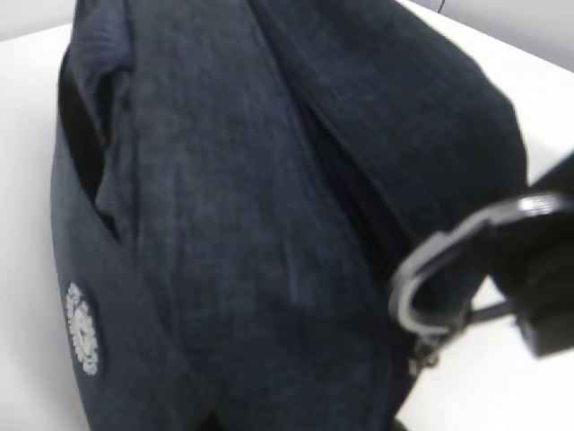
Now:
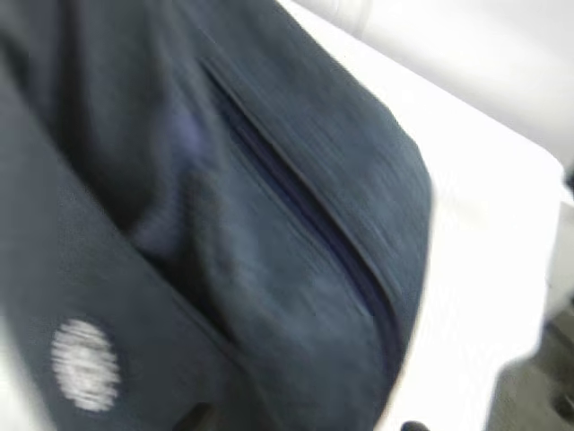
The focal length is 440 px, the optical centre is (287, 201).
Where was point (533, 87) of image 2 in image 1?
out of view
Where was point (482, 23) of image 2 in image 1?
out of view
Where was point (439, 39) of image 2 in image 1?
out of view
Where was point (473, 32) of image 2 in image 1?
out of view
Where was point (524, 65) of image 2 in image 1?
out of view
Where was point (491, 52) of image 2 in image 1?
out of view
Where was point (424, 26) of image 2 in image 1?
out of view
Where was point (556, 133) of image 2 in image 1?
out of view
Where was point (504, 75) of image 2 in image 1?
out of view
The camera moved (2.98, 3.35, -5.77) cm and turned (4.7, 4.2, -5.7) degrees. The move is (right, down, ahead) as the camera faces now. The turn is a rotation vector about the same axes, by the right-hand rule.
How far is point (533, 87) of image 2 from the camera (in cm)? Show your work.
Match in image 1: out of view, so can't triangulate
Estimated depth ~ 59.7 cm
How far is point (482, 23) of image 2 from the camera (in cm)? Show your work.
Match in image 1: out of view, so can't triangulate
Estimated depth ~ 60.8 cm
